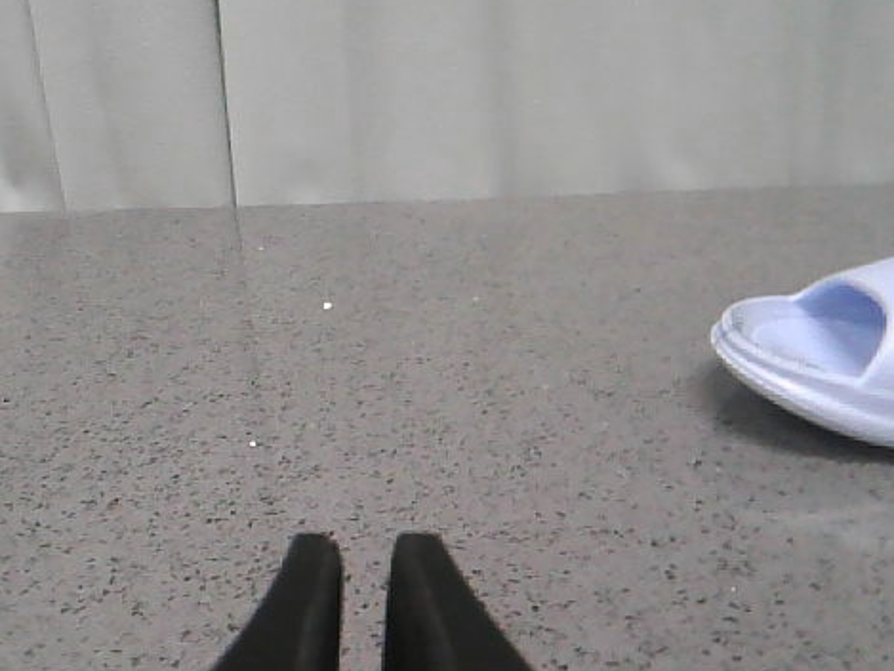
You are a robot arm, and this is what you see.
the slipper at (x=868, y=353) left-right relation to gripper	right
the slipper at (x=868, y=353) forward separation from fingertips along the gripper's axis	20.5 cm
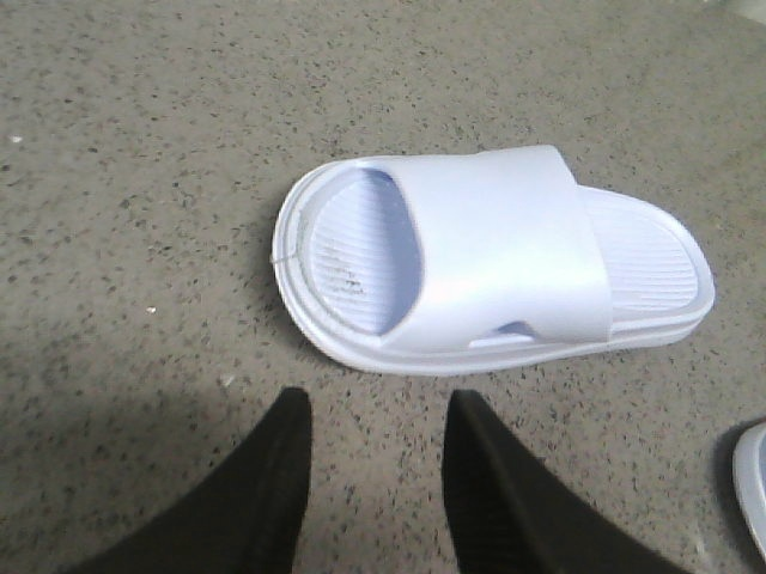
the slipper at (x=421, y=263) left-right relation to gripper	right
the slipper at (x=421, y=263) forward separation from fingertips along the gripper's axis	10.6 cm
